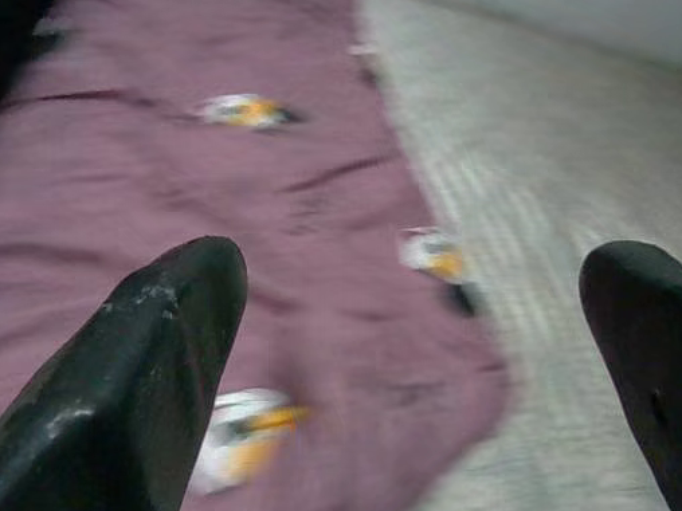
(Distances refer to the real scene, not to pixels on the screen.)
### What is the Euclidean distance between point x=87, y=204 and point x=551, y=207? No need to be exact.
Approximately 24 in.

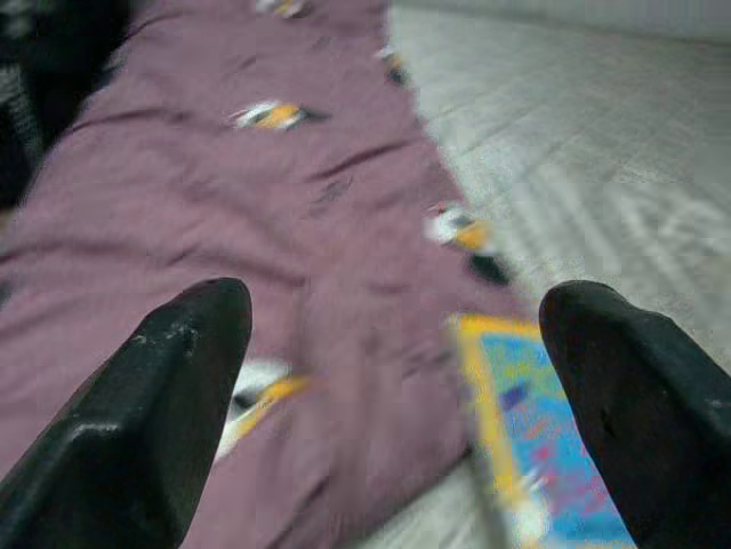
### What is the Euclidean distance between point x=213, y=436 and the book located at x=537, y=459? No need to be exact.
Approximately 12 in.

